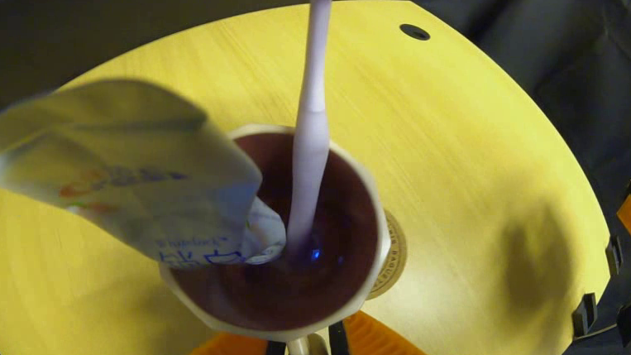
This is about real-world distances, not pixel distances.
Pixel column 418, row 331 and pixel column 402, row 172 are 15.2 centimeters apart.
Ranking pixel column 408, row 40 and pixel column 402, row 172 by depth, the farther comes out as pixel column 408, row 40.
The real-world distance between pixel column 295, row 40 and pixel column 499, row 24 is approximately 58.9 centimeters.
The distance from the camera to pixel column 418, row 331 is 16.4 centimeters.
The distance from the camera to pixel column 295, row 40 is 28.2 centimeters.
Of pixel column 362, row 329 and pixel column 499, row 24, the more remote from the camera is pixel column 499, row 24.
